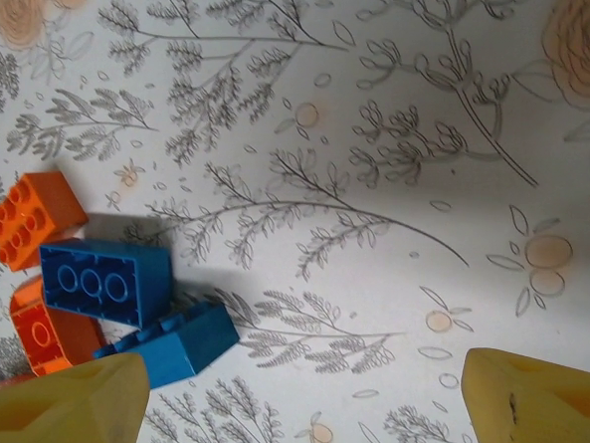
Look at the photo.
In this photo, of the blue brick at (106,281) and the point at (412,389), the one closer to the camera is the point at (412,389).
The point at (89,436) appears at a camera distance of 7.1 centimetres.
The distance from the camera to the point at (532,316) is 12.5 centimetres.
